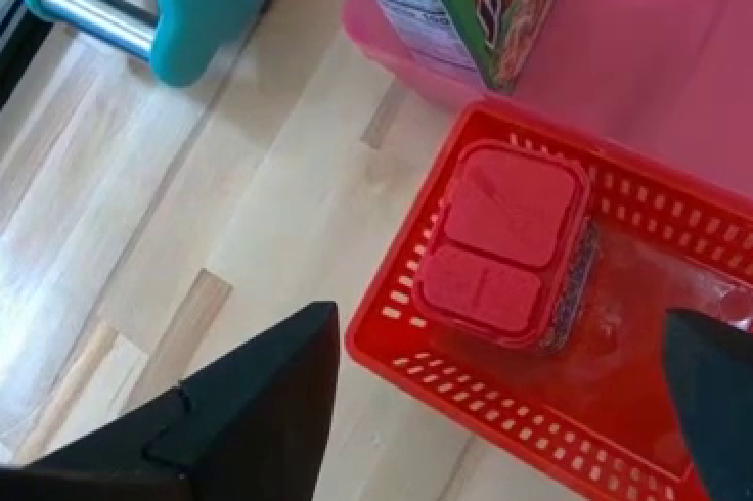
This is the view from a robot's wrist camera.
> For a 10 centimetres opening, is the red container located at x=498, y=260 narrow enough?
Yes.
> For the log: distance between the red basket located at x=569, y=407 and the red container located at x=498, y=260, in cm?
9.9
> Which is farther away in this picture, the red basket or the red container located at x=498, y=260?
red basket
